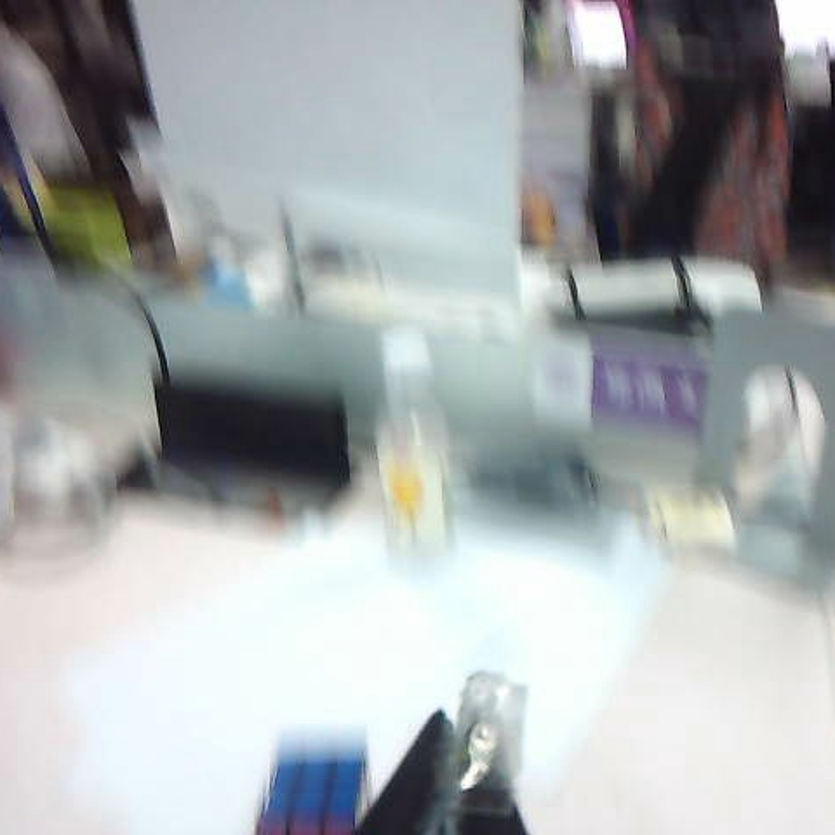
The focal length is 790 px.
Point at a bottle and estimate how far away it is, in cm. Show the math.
Pixel: (411, 439)
Opposite edges: (376, 441), (446, 440)
Size in pixels = sqrt((446 - 376)^2 + (441 - 440)^2) = 70 px
True size: about 6.1 cm
Depth = focal length * true size / size in pixels = 790 * 6.1 / 70 = 68.8 cm
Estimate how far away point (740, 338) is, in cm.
71.5
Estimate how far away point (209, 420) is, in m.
0.880
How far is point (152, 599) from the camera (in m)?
0.701
